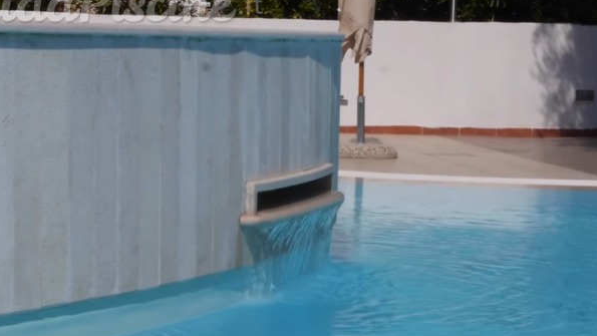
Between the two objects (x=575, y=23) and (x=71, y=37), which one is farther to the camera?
(x=575, y=23)

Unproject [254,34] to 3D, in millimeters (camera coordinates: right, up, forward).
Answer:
(-264, 799, 7399)

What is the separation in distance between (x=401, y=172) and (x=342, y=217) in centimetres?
307

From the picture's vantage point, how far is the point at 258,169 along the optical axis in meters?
7.64

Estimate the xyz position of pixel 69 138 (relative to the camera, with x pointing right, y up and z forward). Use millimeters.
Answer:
(-1156, 147, 6258)

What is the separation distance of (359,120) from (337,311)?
818cm

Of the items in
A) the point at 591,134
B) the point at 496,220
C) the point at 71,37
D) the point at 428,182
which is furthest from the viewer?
the point at 591,134

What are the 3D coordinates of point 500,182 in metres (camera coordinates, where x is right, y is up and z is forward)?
(2.19, -0.15, 13.37)

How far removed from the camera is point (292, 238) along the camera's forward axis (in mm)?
8117

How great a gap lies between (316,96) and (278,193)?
70 cm

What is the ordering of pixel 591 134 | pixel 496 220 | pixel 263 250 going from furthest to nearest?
1. pixel 591 134
2. pixel 496 220
3. pixel 263 250

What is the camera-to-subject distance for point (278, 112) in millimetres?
7807

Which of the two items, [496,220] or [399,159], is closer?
[496,220]

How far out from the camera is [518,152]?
55.6 ft

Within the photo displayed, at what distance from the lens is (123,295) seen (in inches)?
263

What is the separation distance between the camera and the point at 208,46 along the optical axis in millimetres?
7101

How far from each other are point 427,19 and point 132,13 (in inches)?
213

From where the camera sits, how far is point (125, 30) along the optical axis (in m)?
6.51

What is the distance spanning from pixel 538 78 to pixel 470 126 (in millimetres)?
1321

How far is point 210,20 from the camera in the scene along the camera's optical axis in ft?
56.0

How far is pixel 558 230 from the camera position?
10.7m

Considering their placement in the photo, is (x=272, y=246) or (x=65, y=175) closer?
(x=65, y=175)

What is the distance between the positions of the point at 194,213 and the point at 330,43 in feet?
6.56
